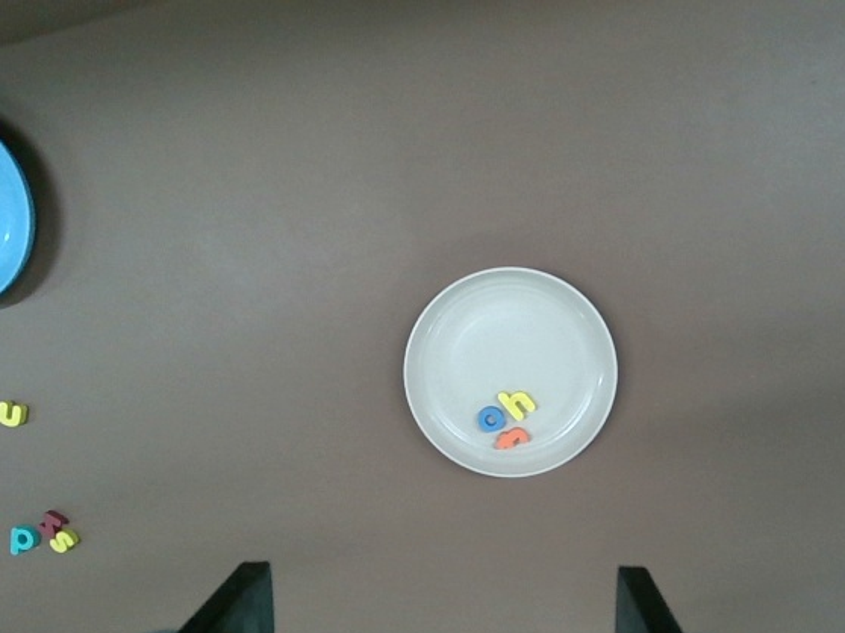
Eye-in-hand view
> How far are the fingers' ends from the beige plate @ (500, 333) in cm? Just the number.
40.6
